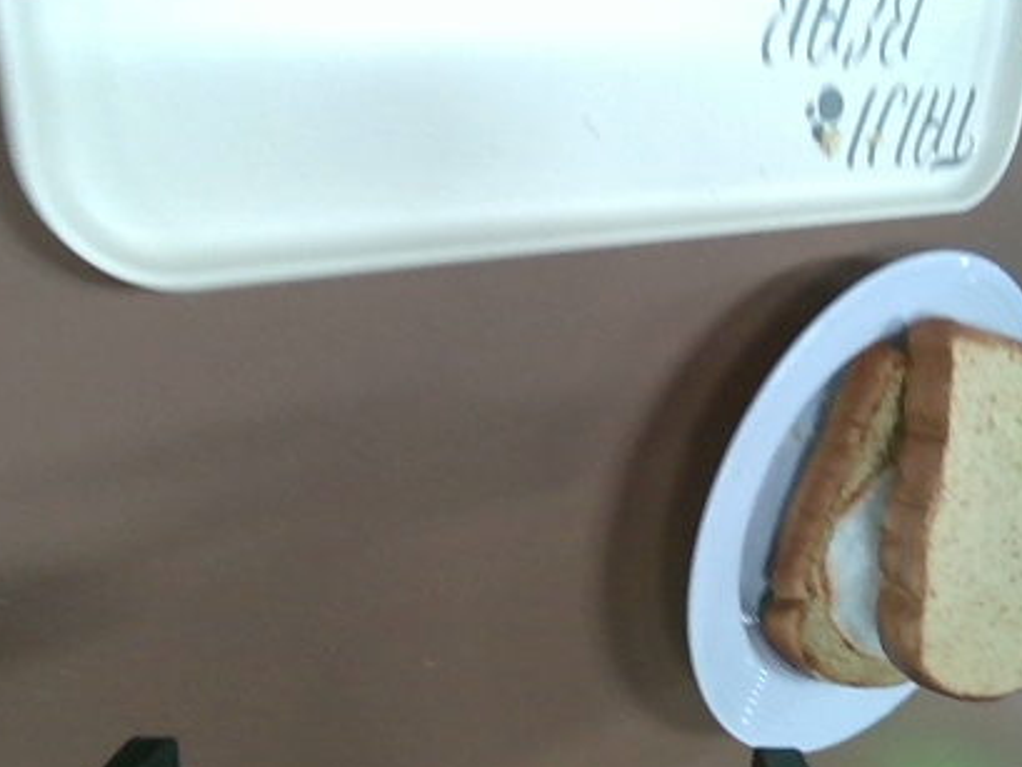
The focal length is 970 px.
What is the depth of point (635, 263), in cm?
32.6
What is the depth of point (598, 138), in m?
0.300
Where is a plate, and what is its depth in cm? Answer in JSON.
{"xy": [760, 698], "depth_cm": 39.4}
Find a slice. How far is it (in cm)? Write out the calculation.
Pixel: (1005, 420)
Endpoints: (965, 698), (1013, 342)
Size in the image = √((1013 − 965)² + (698 − 342)²) = 359 px
True size ≈ 13.9 cm
Depth = focal length × true size / size in the image = 970 × 13.9 / 359 = 37.6 cm
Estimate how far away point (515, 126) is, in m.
0.282
